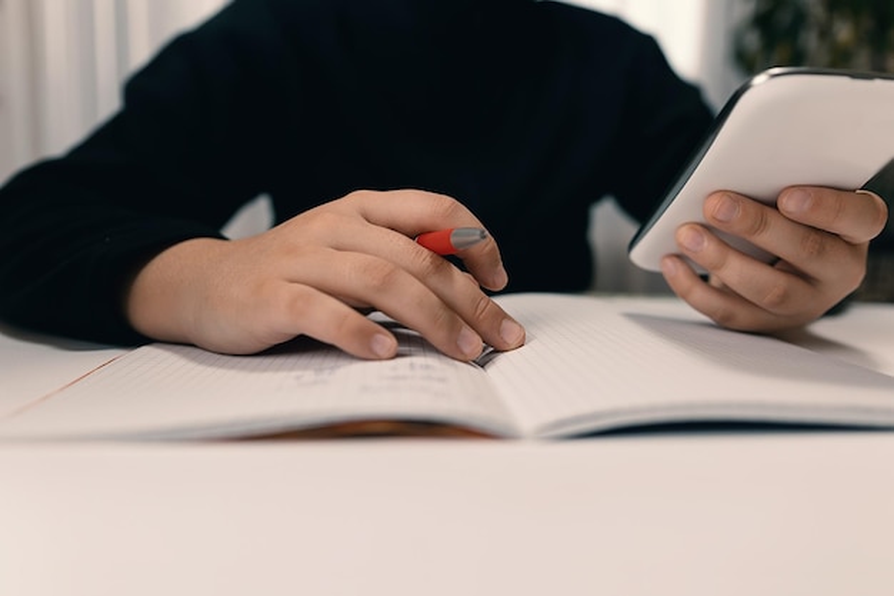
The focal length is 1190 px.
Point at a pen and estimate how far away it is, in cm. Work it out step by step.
Position in the image: (450, 239)
Opposite edges: (417, 243), (486, 235)
Size in pixels = √((486 − 417)² + (243 − 235)²) = 69 px
True size ≈ 3.0 cm
Depth = focal length × true size / size in pixels = 1190 × 3.0 / 69 = 51.7 cm
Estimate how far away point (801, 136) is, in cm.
52.3
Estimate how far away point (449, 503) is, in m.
0.387
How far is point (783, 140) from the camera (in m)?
0.526
